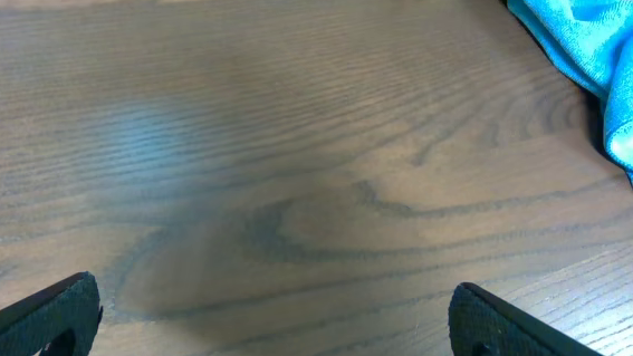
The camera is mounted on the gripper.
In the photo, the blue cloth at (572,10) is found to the right of the gripper.
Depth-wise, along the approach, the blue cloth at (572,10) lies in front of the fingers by 0.293 m.
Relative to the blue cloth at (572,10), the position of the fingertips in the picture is lower.
